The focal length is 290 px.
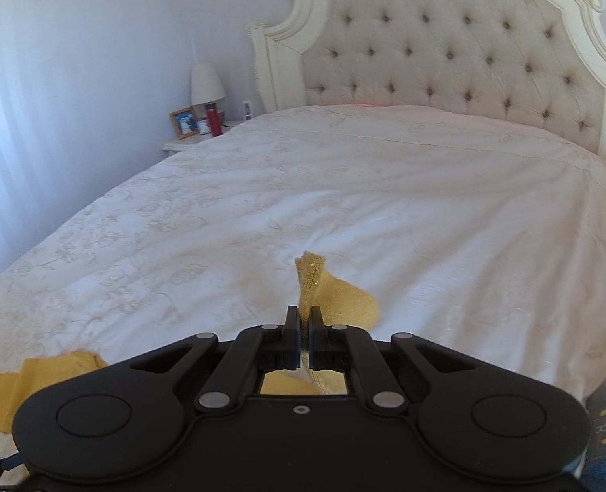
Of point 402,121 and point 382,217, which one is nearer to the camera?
point 382,217

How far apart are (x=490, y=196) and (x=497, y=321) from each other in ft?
0.97

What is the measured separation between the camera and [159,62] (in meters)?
1.35

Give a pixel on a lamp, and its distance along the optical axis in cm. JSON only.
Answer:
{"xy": [206, 85], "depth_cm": 143.3}

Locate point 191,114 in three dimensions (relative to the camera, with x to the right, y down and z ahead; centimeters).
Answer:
(-67.5, -79.8, 157.5)

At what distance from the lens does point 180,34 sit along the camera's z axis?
4.528ft

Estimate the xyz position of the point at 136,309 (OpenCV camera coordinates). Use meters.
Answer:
(-0.280, 0.107, 0.434)

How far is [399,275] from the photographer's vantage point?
428 millimetres

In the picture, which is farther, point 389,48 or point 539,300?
point 389,48

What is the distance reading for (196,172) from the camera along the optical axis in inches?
31.47

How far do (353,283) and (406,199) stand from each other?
218 mm

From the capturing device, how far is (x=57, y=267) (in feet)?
1.77

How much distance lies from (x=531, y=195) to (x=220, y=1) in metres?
1.73

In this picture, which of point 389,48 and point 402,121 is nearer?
point 402,121

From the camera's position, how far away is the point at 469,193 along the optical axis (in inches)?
20.88

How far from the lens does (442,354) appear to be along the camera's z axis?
0.07 metres

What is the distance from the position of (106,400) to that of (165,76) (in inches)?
74.70

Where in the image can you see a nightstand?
(185,144)

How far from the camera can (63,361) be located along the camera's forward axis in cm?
34.9

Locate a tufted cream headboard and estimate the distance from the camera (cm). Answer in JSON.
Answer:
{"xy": [458, 57], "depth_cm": 81.4}
